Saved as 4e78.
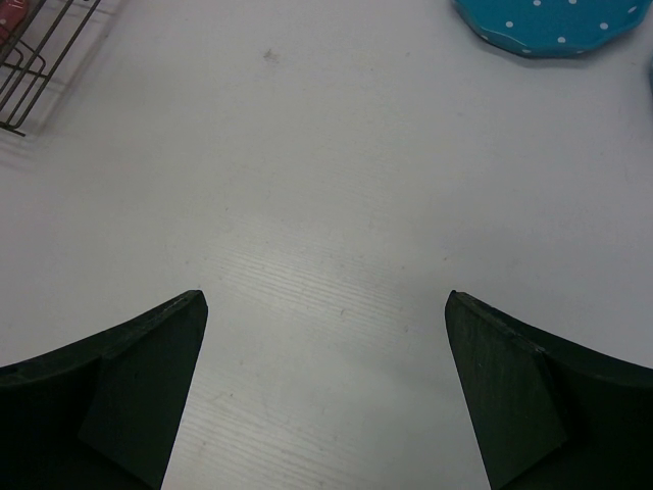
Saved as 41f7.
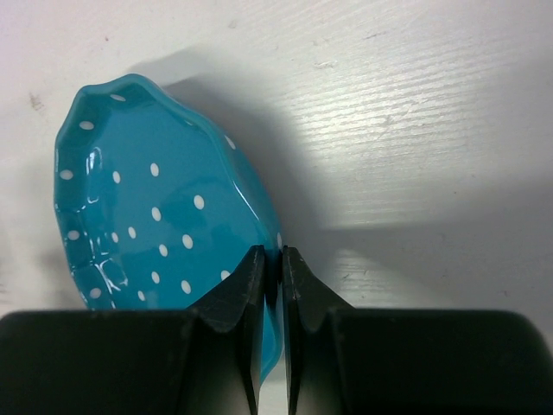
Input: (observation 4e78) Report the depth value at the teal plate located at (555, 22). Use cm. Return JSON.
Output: {"value_cm": 38.0}
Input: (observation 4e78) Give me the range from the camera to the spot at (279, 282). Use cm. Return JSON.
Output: {"value_cm": 34.4}
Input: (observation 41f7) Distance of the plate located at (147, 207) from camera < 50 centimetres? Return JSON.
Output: {"value": true}
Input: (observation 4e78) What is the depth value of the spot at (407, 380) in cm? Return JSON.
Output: {"value_cm": 31.4}
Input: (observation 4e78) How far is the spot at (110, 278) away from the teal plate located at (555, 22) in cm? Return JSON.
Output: {"value_cm": 48.1}
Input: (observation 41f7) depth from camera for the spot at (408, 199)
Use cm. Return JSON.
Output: {"value_cm": 13.6}
